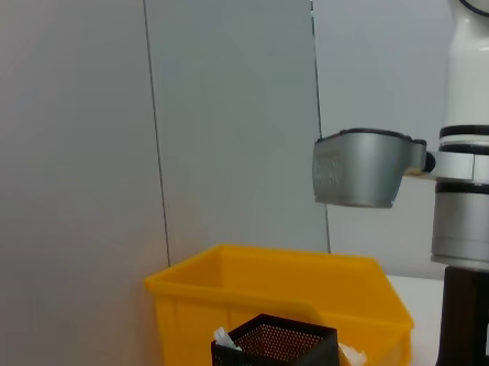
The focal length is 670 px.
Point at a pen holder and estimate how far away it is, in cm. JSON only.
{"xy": [277, 344], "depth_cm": 55.1}
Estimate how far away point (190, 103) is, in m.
0.744
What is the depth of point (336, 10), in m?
0.992
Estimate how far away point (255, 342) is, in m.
0.553
